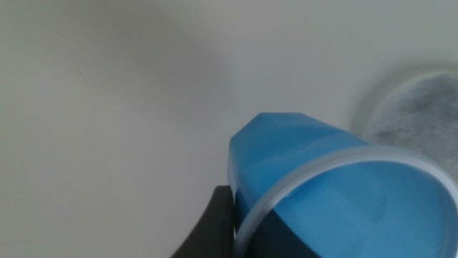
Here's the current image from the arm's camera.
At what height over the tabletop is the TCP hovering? 81 mm
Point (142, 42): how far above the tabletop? 0 mm
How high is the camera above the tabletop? 188 mm
